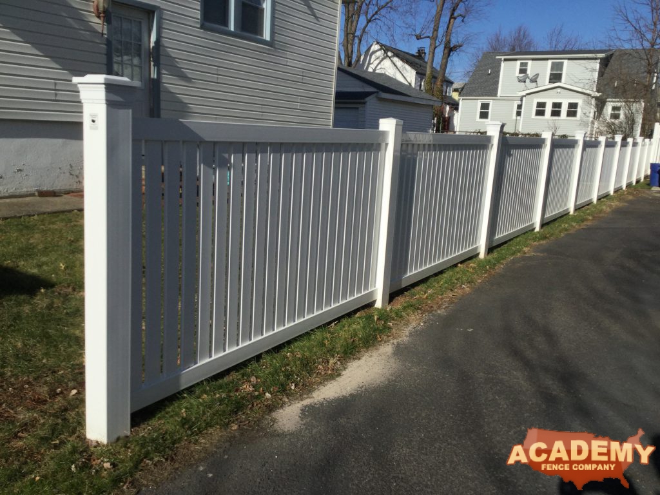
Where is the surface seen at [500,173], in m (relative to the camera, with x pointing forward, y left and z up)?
(7.93, -2.26, 0.99)

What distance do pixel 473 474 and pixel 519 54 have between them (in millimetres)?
46021

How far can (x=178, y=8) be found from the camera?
33.6 ft

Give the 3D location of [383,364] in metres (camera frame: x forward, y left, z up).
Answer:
(4.44, -0.40, -0.87)

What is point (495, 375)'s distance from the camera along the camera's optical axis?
170 inches

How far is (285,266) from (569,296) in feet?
12.1

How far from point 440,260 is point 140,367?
4312 millimetres

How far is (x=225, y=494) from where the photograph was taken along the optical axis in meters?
2.81

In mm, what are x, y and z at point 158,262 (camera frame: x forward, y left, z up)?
(3178, 911, -80)

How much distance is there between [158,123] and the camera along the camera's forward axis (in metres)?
3.02

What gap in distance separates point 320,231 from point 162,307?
151 cm

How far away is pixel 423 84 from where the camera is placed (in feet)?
158

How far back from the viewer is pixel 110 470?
113 inches

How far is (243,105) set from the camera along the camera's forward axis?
11883 millimetres

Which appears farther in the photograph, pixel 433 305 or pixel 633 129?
pixel 633 129

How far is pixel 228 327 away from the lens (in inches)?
149

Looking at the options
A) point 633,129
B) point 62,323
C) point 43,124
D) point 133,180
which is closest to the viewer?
point 133,180

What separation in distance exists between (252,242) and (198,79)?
25.6ft

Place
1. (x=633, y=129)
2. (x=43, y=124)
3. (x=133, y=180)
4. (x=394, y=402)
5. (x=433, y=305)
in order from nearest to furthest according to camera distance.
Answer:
(x=133, y=180)
(x=394, y=402)
(x=433, y=305)
(x=43, y=124)
(x=633, y=129)

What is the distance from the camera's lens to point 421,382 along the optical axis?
4152 mm

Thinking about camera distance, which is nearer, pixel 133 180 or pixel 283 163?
pixel 133 180

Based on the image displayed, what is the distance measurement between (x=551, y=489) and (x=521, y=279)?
437cm

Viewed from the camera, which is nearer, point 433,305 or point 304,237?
point 304,237
